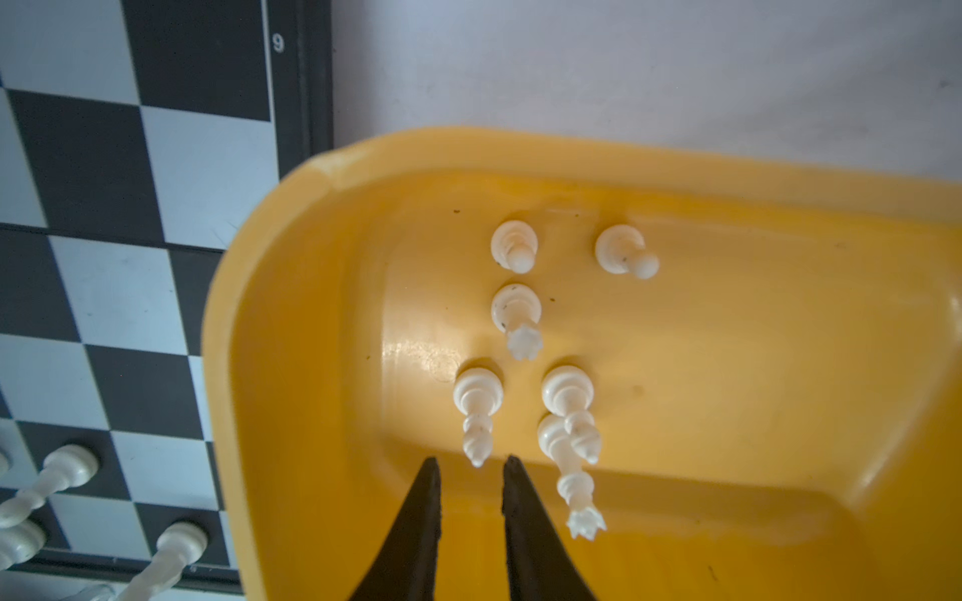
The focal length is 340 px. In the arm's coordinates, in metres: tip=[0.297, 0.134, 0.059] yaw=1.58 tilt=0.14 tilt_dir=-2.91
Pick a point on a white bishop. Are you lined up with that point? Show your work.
White bishop: pixel (477, 411)
Where the gripper would land: (466, 419)
Offset right in the image ≈ 0.004 m
Offset up in the image ≈ -0.003 m
Image right, in the arm's axes = (cos(yaw), sin(yaw)) = (cos(1.58), sin(1.58)) = (-0.009, 1.000)
Image up, in the arm's axes = (-sin(yaw), cos(yaw)) = (-1.000, -0.009)
Move = offset right · image right + offset up · image up = 0.004 · (-0.009, 1.000) + (-0.003) · (-1.000, -0.009) = (0.003, 0.004) m
Goal = tip + move = (0.297, 0.134) + (0.003, 0.004) = (0.300, 0.138) m
Distance to move = √(0.003² + 0.004²) = 0.005 m
Lined up (within 0.02 m)? 0.005 < 0.02, so yes
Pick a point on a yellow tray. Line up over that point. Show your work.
Yellow tray: pixel (730, 364)
Where the gripper would land: (466, 419)
Offset right in the image ≈ 0.103 m
Offset up in the image ≈ 0.008 m
Image right, in the arm's axes = (cos(yaw), sin(yaw)) = (cos(1.58), sin(1.58)) = (-0.009, 1.000)
Image up, in the arm's axes = (-sin(yaw), cos(yaw)) = (-1.000, -0.009)
Move = offset right · image right + offset up · image up = 0.103 · (-0.009, 1.000) + 0.008 · (-1.000, -0.009) = (-0.009, 0.103) m
Goal = tip + move = (0.297, 0.134) + (-0.009, 0.103) = (0.288, 0.237) m
Distance to move = √((-0.009)² + 0.103²) = 0.103 m
Lined up already (within 0.02 m)? 0.103 ≥ 0.02, so no
